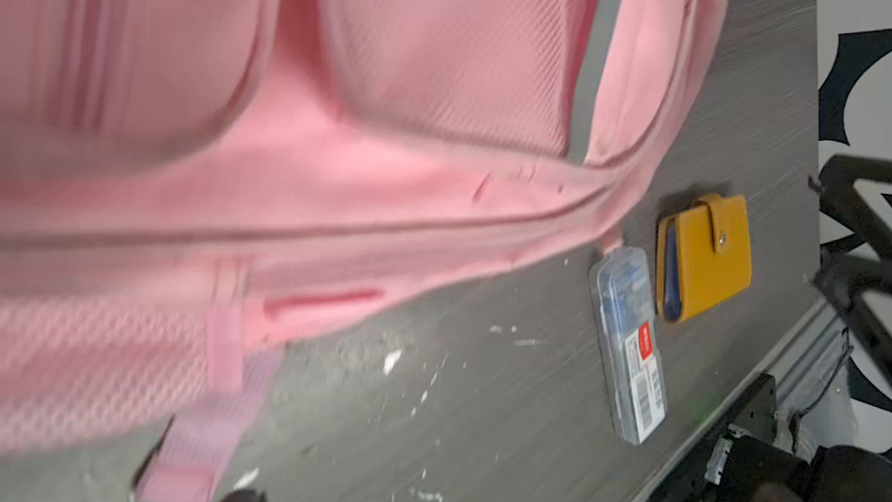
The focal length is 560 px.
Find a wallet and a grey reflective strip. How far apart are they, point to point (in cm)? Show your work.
Wallet: pixel (701, 248), depth ≈ 41.0 cm
Grey reflective strip: pixel (601, 32), depth ≈ 19.6 cm
Offset in the image plane ≈ 14.1 cm
Depth offset = 41.0 - 19.6 = 21.4 cm
Straight-line distance = √(offset in the image plane² + depth offset²) = √(14.1² + 21.4²) = 25.6 cm
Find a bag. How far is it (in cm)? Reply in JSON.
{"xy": [188, 39], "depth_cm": 14.1}
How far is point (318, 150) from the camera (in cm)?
16.0
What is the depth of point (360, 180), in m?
0.169
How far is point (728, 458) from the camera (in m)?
0.464
